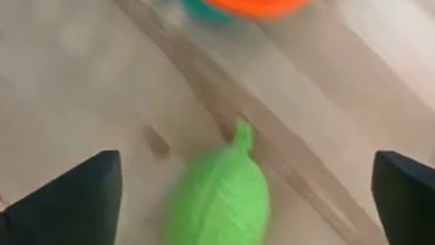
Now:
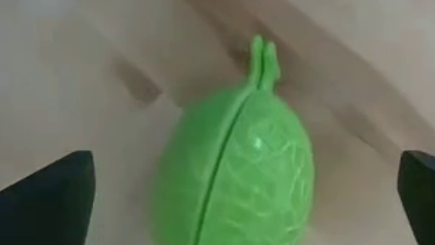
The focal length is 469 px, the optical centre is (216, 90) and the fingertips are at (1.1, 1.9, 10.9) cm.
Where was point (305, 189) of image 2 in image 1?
[264, 215]
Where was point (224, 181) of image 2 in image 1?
[217, 201]
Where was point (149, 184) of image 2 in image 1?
[160, 212]
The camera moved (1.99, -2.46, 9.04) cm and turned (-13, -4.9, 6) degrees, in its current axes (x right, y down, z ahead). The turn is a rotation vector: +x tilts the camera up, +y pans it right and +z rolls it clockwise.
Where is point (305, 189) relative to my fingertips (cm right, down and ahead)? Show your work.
Same point in image 1: (264, 215)
Lens distortion: small
Corrected for the turn = (264, 215) rotated by (13, 4.9, -6) degrees = (310, 99)
Parallax in y = 99 − 189 = -90 px
Pixels from centre = 99 − 90 = 9 px
Depth = (focal length × move down − pixels from centre × move ahead) ÷ parallax = (469 × (-2.46) − 9 × 9.04) ÷ (-90) = (-1153.74 − 81.36) ÷ (-90) = -1235.1 ÷ (-90) = 13.7 cm
Right of the camera = (x − centre x) × depth ÷ focal length = (305 − 216) × 13.7 ÷ 469 = 2.6 cm
Down from the camera = (y − centre y) × depth ÷ focal length = (189 − 90) × 13.7 ÷ 469 = 2.9 cm
From the fingertips = (right, down, depth) − fingertips = (2.6, 2.9, 13.7) − (1.1, 1.9, 10.9) = (1.5, 1.0, 2.8) cm
Between the fingers? no
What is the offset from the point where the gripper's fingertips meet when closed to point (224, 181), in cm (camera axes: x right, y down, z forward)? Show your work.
Same point in image 1: (217, 201)
Lens distortion: small
Corrected for the turn = (217, 201) rotated by (13, 4.9, -6) degrees = (263, 90)
Parallax in y = 90 − 181 = -91 px
Pixels from centre = 90 − 90 = 0 px
Depth = (focal length × move down − pixels from centre × move ahead) ÷ parallax = (469 × (-2.46) − 0 × 9.04) ÷ (-91) = (-1153.74 − 0) ÷ (-91) = -1153.74 ÷ (-91) = 12.7 cm
Right of the camera = (x − centre x) × depth ÷ focal length = (224 − 216) × 12.7 ÷ 469 = 0.2 cm
Down from the camera = (y − centre y) × depth ÷ focal length = (181 − 90) × 12.7 ÷ 469 = 2.5 cm
From the fingertips = (right, down, depth) − fingertips = (0.2, 2.5, 12.7) − (1.1, 1.9, 10.9) = (-0.9, 0.6, 1.8) cm
Between the fingers? maybe
